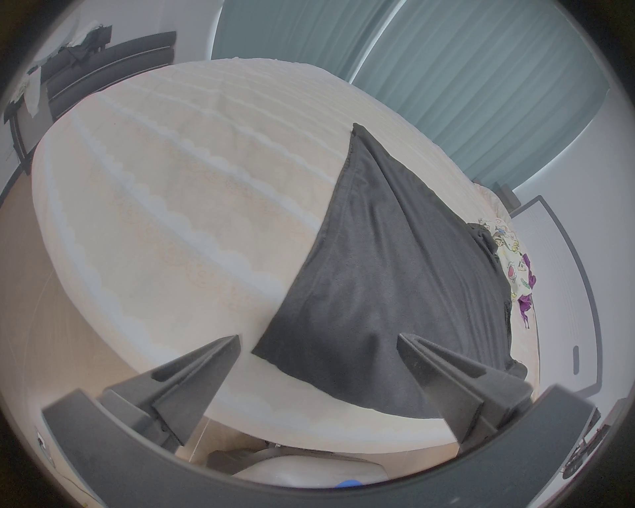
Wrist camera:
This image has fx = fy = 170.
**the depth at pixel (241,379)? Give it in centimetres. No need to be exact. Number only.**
9

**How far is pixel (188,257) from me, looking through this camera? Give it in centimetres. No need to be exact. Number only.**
11

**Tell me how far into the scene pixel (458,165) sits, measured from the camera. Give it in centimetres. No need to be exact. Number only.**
121

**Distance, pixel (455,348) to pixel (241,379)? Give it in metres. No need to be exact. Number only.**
0.23

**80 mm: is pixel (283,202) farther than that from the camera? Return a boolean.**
True

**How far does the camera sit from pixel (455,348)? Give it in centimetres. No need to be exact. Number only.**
16

